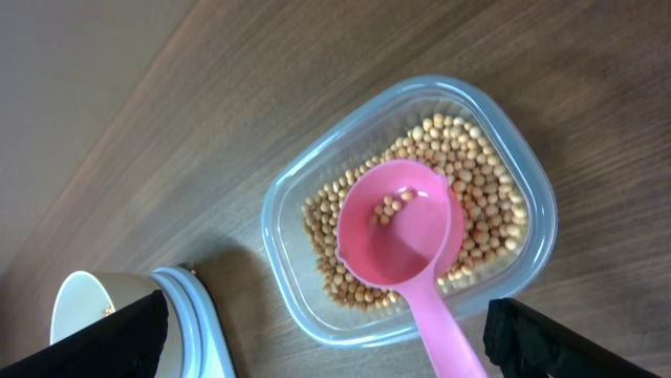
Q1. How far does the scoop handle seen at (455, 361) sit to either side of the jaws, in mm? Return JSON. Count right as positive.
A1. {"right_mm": 53}

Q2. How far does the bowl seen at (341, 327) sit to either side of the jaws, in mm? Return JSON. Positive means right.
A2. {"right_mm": 5}

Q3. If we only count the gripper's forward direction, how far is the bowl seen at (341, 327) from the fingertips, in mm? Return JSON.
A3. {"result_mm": 78}

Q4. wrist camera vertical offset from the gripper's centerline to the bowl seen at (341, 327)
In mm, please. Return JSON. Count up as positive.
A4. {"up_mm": -88}

